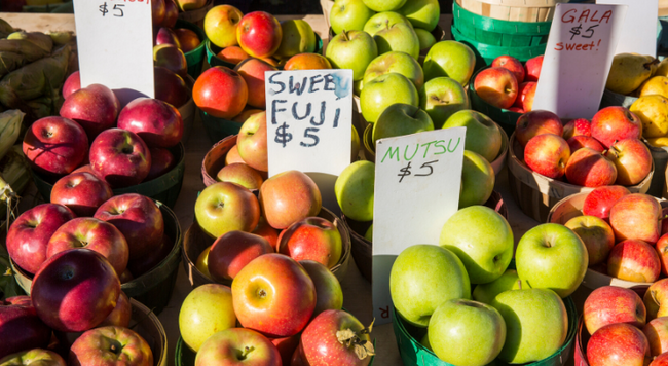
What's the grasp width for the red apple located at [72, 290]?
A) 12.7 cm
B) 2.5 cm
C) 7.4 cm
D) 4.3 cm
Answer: C)
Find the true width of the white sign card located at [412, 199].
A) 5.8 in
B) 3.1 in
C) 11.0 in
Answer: B)
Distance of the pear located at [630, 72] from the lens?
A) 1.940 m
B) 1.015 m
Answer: B)
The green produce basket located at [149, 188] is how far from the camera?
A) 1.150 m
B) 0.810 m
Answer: B)
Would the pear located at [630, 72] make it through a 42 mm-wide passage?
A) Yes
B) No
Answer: B)
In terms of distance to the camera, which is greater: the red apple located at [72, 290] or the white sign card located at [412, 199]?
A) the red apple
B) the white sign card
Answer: B)
